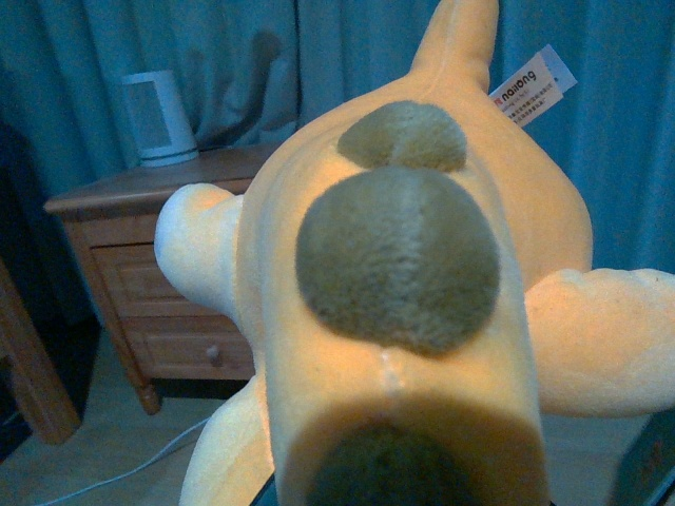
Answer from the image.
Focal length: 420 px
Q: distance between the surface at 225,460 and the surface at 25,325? 91.5 centimeters.
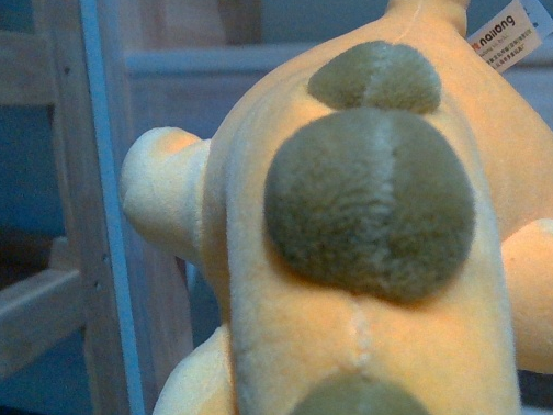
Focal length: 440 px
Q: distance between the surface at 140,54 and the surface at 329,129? 32.3 centimeters.
